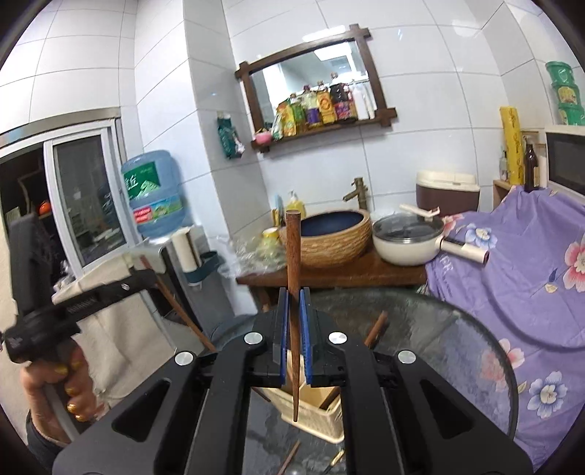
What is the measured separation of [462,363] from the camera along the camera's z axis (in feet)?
1.021

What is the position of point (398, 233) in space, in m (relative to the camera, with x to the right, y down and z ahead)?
(0.369, -0.007, 0.720)

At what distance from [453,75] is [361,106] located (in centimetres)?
55.6

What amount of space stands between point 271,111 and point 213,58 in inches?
18.55

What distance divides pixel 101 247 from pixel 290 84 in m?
1.332

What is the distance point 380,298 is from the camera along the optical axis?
62.5 cm

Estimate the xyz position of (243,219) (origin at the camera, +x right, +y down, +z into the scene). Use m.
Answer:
(-0.241, -0.079, 1.100)

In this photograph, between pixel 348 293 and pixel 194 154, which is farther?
pixel 194 154

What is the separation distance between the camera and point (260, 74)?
1.041 metres

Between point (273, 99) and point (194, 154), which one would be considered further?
point (273, 99)

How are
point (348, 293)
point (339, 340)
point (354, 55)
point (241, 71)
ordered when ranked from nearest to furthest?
point (339, 340) → point (348, 293) → point (354, 55) → point (241, 71)

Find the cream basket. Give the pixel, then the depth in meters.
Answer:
(314, 413), 0.219 meters

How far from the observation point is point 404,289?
627mm

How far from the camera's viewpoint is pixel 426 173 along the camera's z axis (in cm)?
79.2

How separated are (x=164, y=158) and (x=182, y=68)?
46.5cm

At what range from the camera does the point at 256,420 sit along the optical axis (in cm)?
33.2

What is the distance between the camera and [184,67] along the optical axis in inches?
29.59

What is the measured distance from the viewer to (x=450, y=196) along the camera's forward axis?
0.719m
